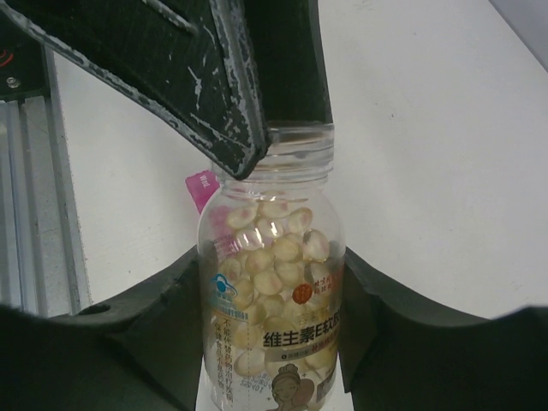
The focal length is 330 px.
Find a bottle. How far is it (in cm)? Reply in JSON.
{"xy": [271, 239], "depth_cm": 9.5}
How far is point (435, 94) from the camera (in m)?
0.48
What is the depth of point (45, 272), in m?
0.34
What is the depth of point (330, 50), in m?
0.49
